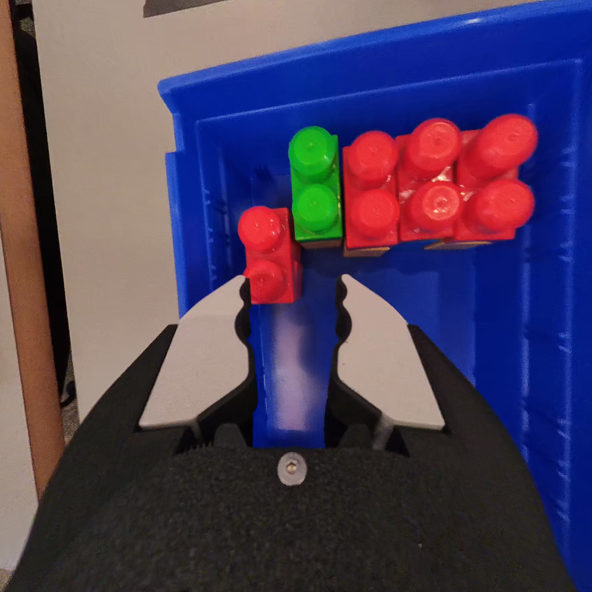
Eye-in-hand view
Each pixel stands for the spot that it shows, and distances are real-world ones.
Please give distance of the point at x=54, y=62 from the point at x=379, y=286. Approximately 38.6cm
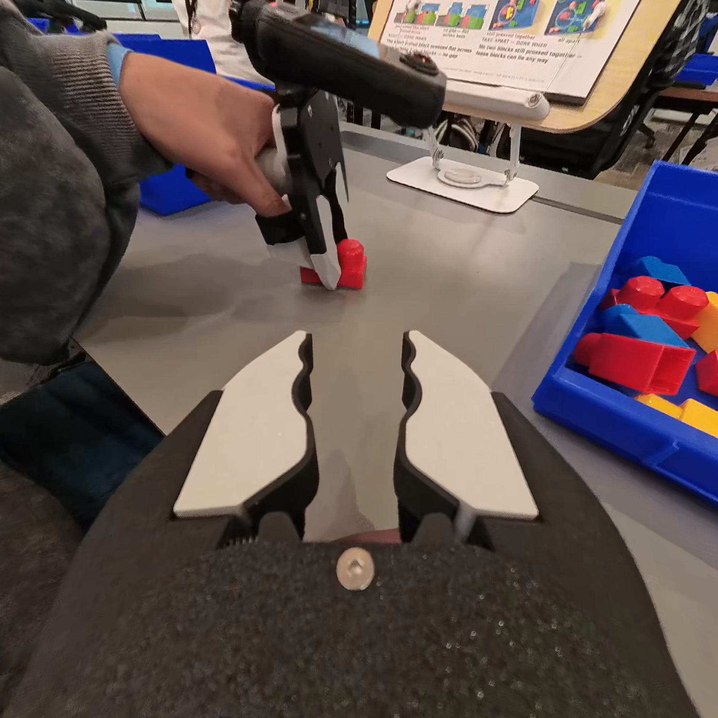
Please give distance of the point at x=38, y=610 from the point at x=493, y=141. Approximately 296.5cm
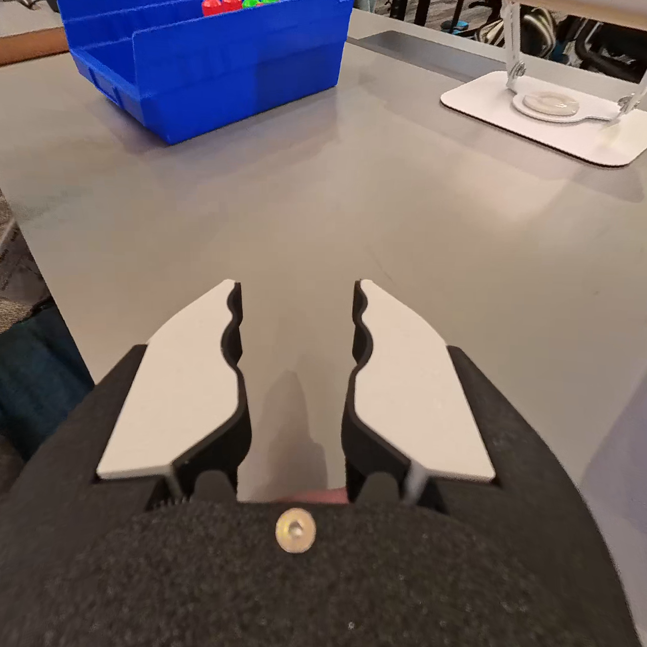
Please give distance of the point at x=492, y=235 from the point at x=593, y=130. Approximately 24.7cm
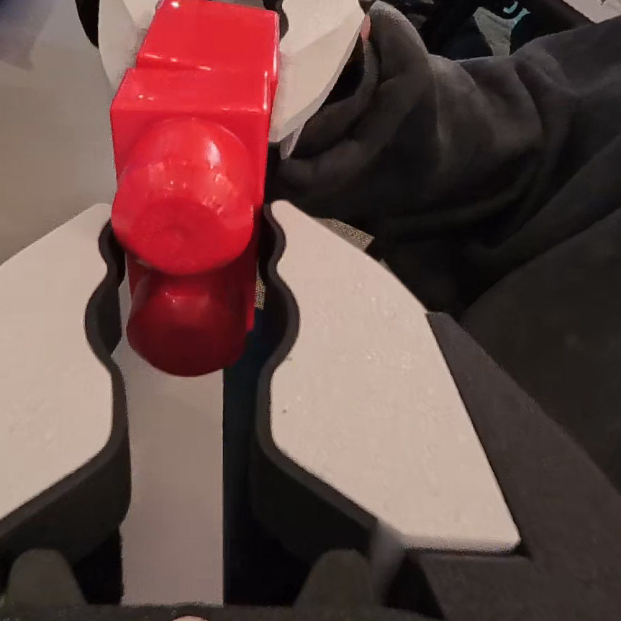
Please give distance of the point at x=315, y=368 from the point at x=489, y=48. Approximately 325.0cm
